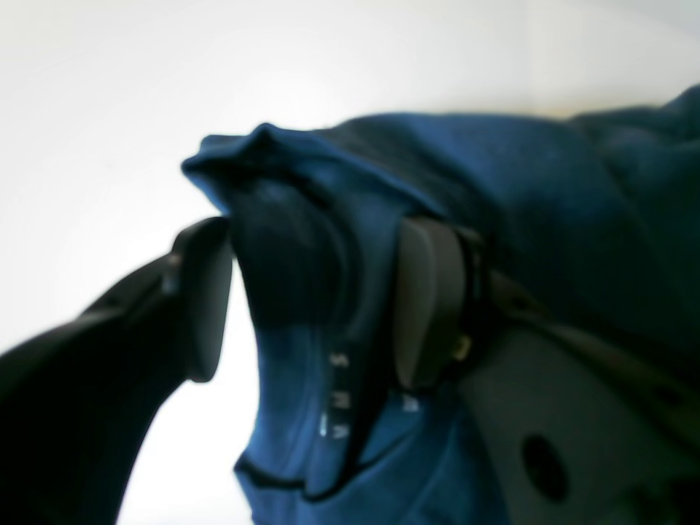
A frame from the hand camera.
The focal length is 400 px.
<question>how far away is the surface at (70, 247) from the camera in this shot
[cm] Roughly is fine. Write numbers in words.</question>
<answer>twenty-three centimetres</answer>
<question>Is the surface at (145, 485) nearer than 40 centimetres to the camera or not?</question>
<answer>yes</answer>
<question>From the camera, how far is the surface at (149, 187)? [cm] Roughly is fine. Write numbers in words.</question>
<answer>twenty-three centimetres</answer>
